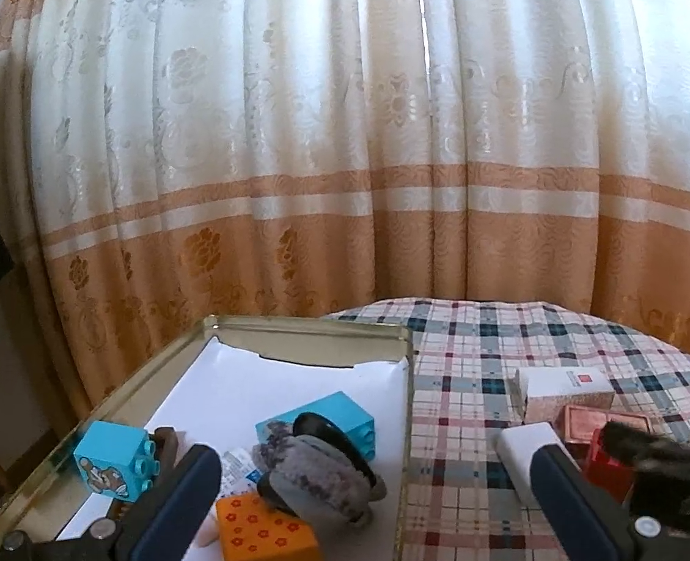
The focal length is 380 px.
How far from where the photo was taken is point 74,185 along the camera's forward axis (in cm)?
68.1

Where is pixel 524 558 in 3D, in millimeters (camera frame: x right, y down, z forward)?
(92, 140, 136)

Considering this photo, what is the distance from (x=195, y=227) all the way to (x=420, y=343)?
17.75 inches

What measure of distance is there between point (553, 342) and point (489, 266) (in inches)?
6.36

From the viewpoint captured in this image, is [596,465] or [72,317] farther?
[72,317]

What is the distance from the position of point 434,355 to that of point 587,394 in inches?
6.23

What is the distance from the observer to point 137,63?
561 mm

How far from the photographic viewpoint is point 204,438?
0.23 m

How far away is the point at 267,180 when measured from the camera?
0.53m

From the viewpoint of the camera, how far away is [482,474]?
0.661ft

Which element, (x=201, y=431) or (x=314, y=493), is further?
(x=201, y=431)

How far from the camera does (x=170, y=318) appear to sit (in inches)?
28.21

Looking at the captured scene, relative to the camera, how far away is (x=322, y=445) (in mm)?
148

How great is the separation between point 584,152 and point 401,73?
0.861 feet

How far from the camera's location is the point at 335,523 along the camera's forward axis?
0.439 feet

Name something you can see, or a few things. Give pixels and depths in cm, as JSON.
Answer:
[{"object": "tray", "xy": [79, 430], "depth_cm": 17.1}]

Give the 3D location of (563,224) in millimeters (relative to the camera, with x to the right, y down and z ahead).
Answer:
(281, -84, 426)

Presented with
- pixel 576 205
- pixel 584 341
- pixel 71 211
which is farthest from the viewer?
pixel 71 211
